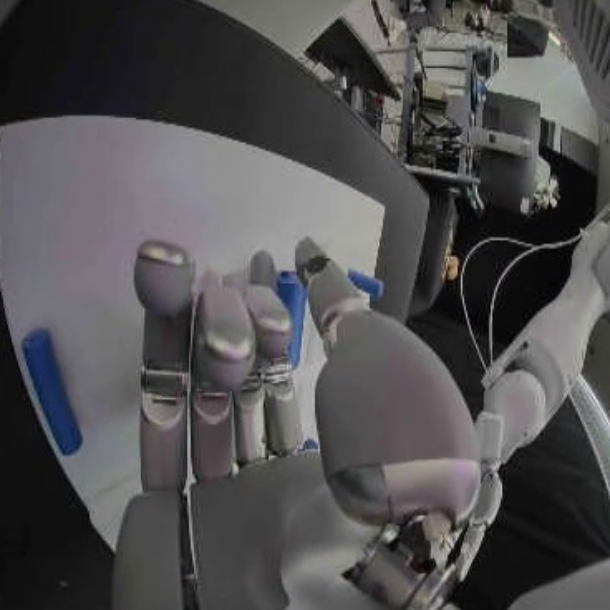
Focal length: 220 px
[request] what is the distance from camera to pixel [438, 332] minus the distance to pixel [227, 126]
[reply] 2.386 meters
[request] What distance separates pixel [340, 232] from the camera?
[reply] 0.230 meters
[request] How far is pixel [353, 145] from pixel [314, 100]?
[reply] 0.073 meters
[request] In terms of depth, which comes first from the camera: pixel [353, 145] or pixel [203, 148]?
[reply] pixel [203, 148]
